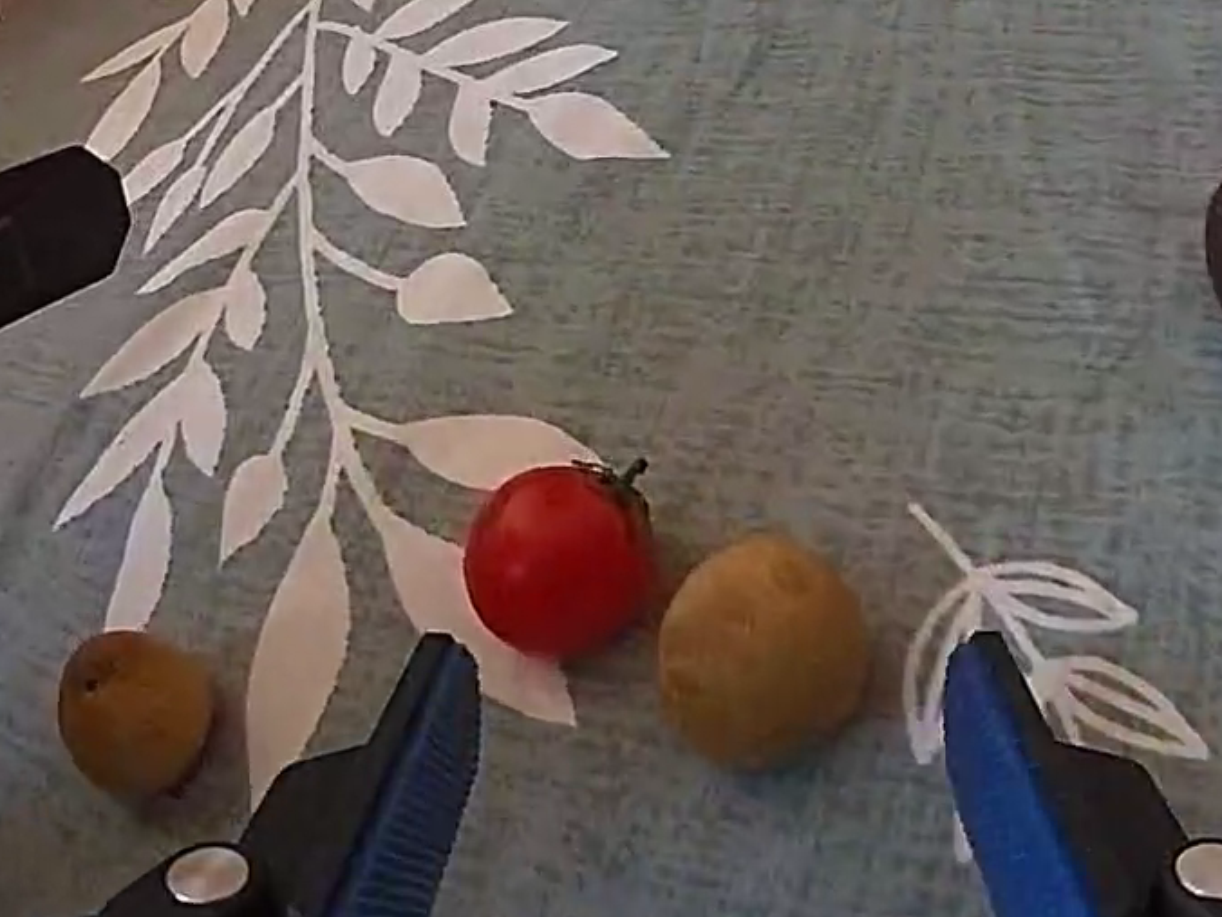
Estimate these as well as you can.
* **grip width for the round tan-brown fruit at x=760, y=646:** 0.027 m
